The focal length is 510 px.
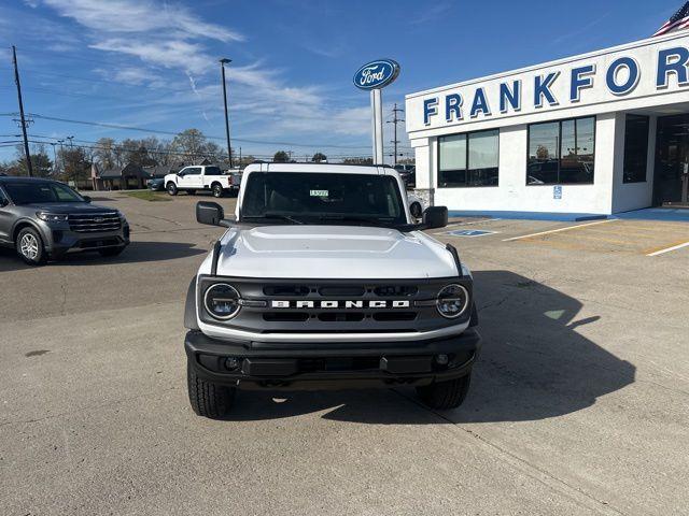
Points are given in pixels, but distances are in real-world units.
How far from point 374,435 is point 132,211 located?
2270cm

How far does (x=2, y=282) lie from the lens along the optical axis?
8430mm

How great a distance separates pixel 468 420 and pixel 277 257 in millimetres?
1772

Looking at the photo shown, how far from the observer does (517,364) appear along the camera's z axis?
4590 millimetres

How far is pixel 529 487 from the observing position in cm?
281

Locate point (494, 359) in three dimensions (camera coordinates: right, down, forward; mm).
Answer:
(1389, 941, 4715)

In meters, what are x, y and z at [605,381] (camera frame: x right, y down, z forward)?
(2.17, 1.02, 4.24)

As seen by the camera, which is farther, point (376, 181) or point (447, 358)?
point (376, 181)

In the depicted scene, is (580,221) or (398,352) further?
(580,221)

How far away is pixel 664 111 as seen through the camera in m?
15.4

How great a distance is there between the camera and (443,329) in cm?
314

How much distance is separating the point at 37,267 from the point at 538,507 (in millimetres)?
9865

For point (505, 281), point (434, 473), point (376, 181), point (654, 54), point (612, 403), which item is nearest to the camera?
point (434, 473)

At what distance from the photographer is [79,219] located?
974 cm

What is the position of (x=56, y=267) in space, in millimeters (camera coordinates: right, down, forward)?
(-5469, 174, 9680)

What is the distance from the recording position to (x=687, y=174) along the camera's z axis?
16.3 meters

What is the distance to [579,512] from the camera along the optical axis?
2594 millimetres

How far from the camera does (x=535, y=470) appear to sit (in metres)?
2.97

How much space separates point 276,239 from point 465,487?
81.4 inches

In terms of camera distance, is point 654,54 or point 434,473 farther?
point 654,54

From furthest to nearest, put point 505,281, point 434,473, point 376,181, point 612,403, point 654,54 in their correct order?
point 654,54
point 505,281
point 376,181
point 612,403
point 434,473

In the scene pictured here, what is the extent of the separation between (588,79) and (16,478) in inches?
661

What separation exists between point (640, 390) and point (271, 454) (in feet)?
9.62
